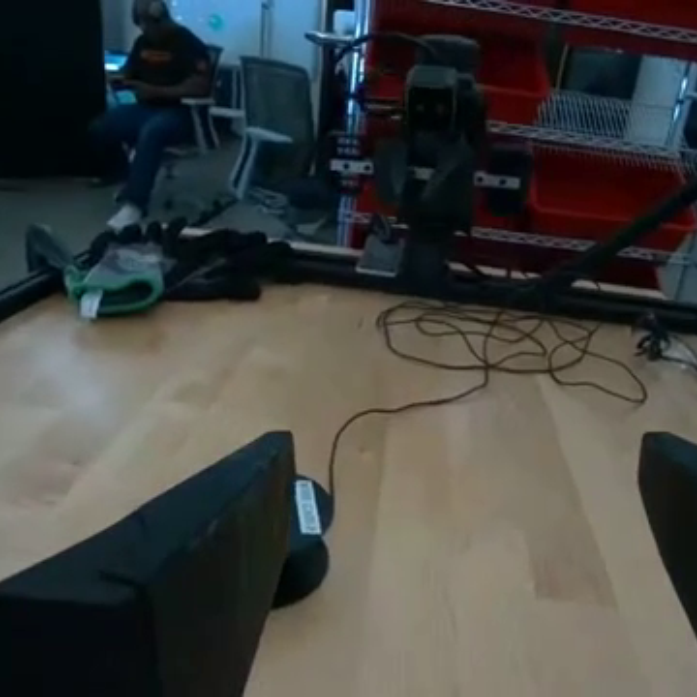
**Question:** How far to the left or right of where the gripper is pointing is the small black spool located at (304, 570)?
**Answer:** The lateral shift required before the jaws line up with the small black spool located at (304, 570) is 6.4 cm left.

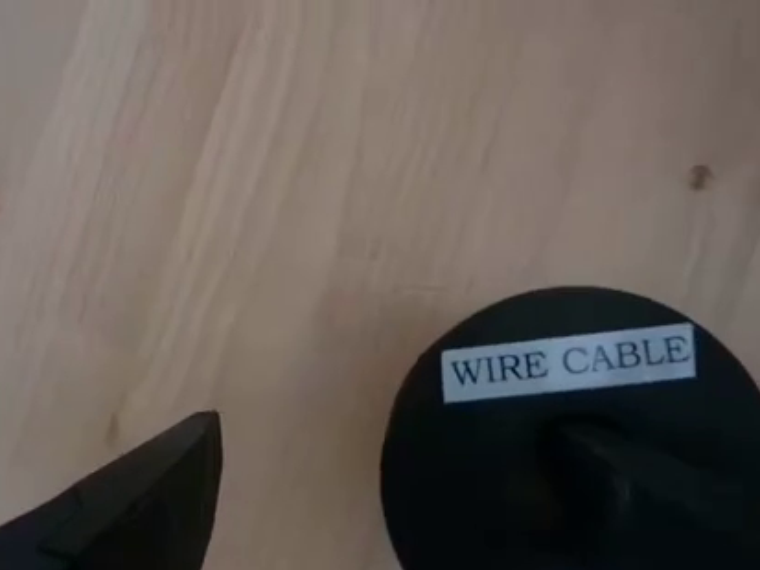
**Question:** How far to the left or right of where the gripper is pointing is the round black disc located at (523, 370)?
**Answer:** The lateral shift required before the jaws line up with the round black disc located at (523, 370) is 2.5 cm right.

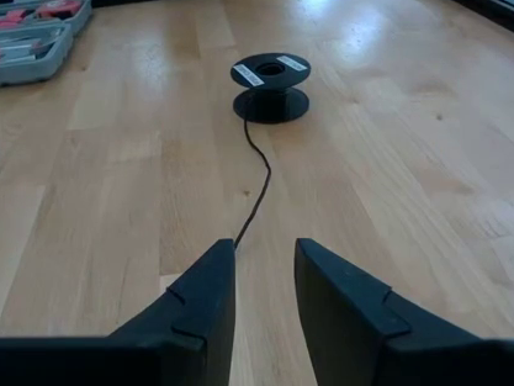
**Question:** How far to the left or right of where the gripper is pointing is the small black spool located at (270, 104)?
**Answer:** The lateral shift required before the jaws line up with the small black spool located at (270, 104) is 2.8 cm right.

